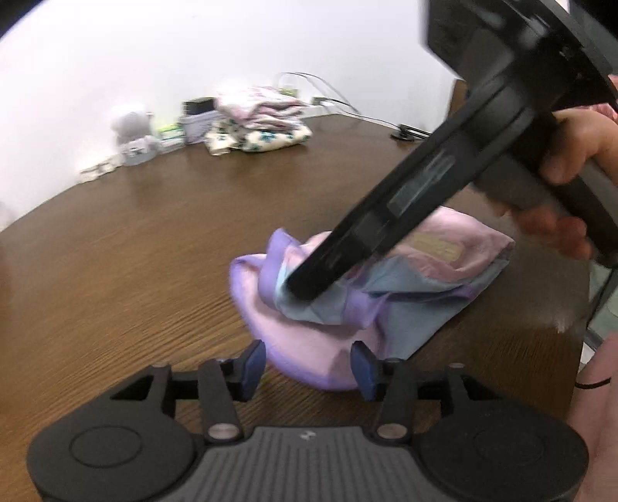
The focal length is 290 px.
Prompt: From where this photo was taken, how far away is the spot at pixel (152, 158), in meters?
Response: 0.496 meters.

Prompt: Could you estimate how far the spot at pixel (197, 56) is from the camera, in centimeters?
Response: 46.9 centimeters.

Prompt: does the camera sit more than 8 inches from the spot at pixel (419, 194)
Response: No.

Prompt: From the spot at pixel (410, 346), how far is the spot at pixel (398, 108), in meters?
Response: 1.094 meters.

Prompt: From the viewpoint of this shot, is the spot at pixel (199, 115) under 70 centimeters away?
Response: Yes.

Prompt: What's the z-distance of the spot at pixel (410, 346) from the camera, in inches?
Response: 7.3 inches.

